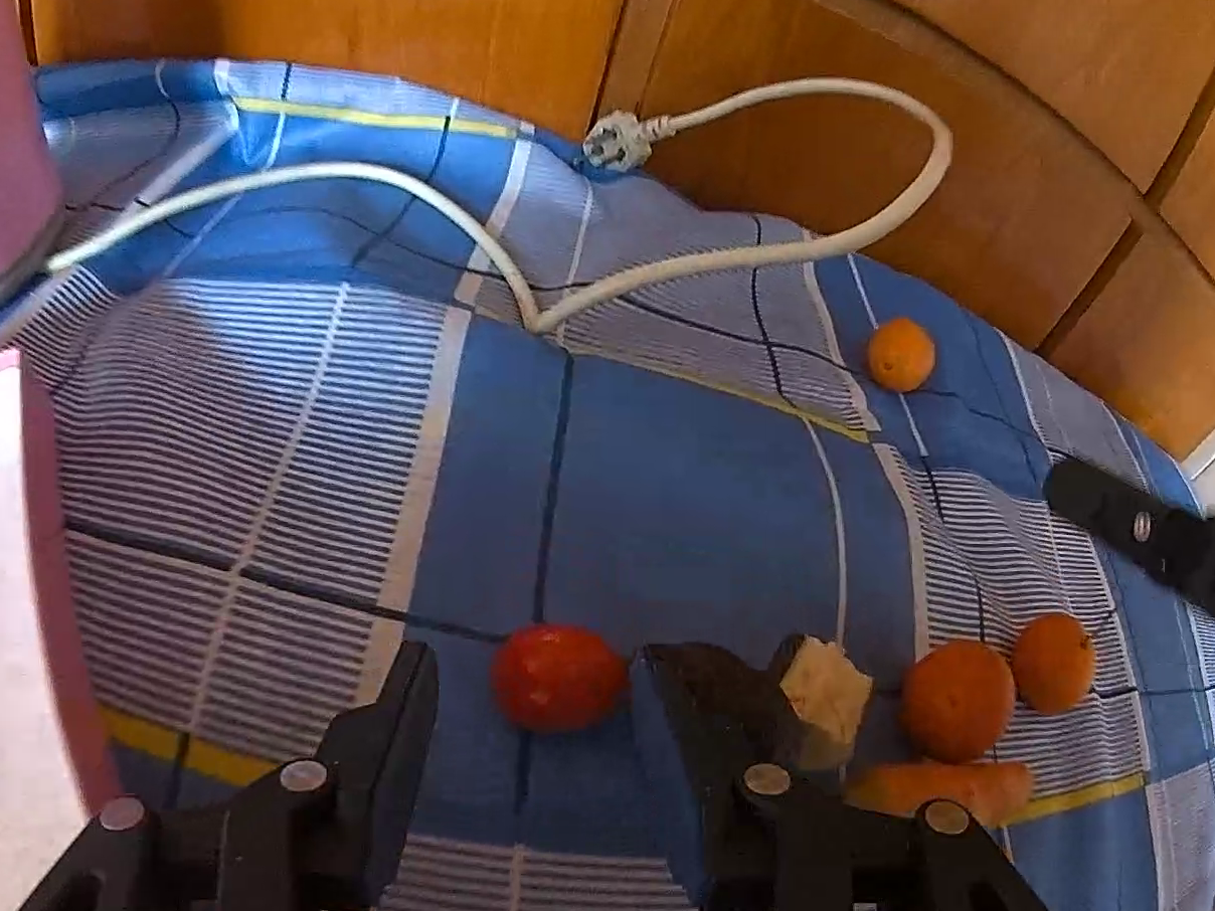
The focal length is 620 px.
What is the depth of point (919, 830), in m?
0.06
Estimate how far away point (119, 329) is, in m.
0.18
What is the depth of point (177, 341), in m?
0.18
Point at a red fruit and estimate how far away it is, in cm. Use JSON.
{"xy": [556, 678], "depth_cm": 12.7}
